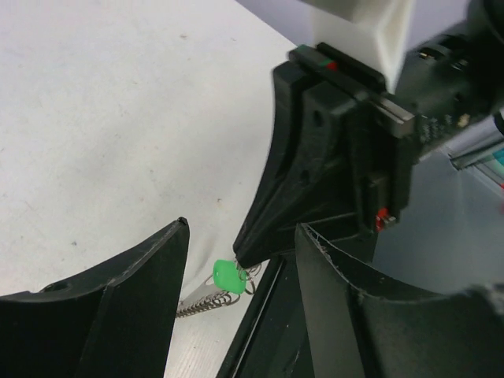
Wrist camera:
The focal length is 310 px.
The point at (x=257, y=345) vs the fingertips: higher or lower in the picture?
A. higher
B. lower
B

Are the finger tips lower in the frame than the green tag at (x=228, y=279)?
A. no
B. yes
A

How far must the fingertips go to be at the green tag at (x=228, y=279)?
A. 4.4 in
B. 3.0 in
B

